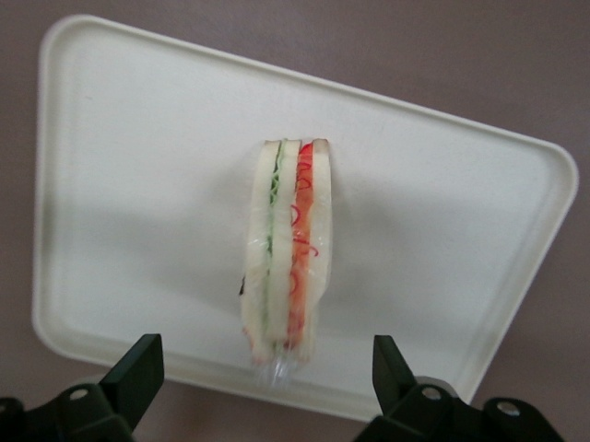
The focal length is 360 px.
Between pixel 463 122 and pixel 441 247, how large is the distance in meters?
0.093

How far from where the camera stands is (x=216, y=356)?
1.014 ft

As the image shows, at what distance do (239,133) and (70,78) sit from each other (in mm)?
119

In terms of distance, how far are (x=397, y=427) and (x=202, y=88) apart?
9.12 inches

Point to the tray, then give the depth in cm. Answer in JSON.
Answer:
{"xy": [139, 184], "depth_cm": 26.5}

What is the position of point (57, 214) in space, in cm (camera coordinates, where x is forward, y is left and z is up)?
(27.2, 18.4, 0.9)

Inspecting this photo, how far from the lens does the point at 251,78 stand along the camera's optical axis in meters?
0.242

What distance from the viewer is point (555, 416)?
0.322 meters

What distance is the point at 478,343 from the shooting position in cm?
30.0

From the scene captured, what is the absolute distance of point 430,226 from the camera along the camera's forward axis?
27.0cm

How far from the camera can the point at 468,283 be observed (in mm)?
284

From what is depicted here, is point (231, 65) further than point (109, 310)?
No

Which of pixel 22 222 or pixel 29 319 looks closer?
pixel 22 222

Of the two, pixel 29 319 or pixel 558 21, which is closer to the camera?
pixel 558 21

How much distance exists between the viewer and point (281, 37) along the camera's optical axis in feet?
0.769

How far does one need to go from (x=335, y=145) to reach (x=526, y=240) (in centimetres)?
16.5

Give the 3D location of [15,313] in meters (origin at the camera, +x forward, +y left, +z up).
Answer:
(0.301, 0.239, -0.074)

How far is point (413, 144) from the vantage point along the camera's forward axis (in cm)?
25.2

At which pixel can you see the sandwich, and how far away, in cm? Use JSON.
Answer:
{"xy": [287, 250], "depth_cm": 20.4}
